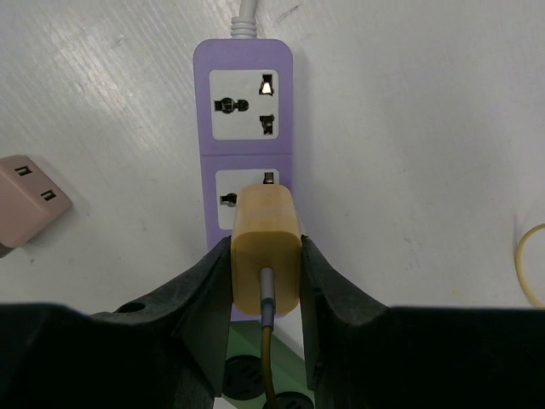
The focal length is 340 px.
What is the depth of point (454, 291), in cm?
24.9
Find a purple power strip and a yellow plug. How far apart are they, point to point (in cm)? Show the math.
Purple power strip: pixel (227, 54), depth ≈ 15.8 cm
Yellow plug: pixel (266, 242), depth ≈ 12.7 cm
Difference in the image plane ≈ 8.7 cm
Depth difference = 15.8 − 12.7 = 3.1 cm
Distance = √(difference in the image plane² + depth difference²) = √(8.7² + 3.1²) = 9.2 cm
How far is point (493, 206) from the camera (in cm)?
22.9
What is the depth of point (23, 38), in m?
0.175
